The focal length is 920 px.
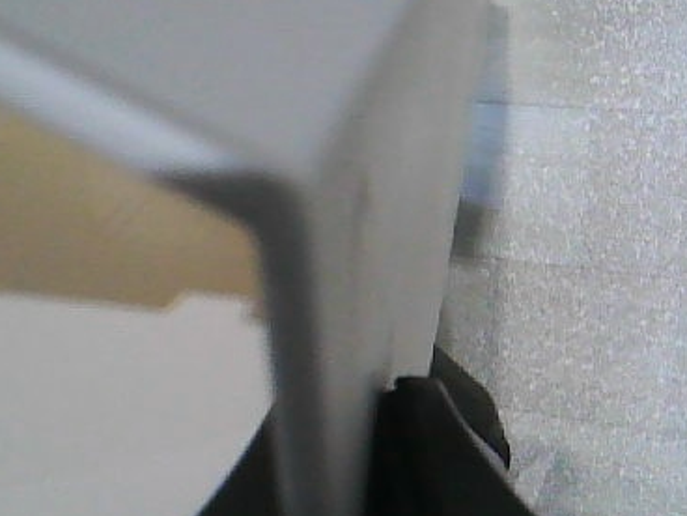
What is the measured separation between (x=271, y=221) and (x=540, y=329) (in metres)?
0.714

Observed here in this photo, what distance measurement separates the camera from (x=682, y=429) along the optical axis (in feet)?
2.314

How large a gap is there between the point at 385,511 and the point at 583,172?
0.640m

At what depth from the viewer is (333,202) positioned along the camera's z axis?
0.235ft

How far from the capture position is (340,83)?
83mm

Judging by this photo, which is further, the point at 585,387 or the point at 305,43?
the point at 585,387

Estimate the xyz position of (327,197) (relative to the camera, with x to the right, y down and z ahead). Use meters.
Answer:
(-0.001, -0.005, 0.070)

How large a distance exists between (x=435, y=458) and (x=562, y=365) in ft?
2.225

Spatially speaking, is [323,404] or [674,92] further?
[674,92]

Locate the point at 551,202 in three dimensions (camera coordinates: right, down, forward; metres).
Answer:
(0.163, -0.043, 0.719)

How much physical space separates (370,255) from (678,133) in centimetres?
64.7

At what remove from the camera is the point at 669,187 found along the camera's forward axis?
0.683 metres

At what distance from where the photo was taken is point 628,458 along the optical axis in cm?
74.9

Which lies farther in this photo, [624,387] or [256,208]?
[624,387]

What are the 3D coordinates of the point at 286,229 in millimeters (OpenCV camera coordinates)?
(-4, -2, 62)

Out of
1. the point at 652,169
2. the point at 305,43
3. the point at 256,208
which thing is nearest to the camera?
the point at 256,208

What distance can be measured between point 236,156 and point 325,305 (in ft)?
0.045

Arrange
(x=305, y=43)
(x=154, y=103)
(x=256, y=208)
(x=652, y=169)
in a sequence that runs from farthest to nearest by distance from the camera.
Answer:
(x=652, y=169) → (x=154, y=103) → (x=305, y=43) → (x=256, y=208)

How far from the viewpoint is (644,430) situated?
720mm

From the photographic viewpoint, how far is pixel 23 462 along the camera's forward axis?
281 mm

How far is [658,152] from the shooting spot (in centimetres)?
68.6

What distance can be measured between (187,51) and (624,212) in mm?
624

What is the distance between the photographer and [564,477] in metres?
0.952
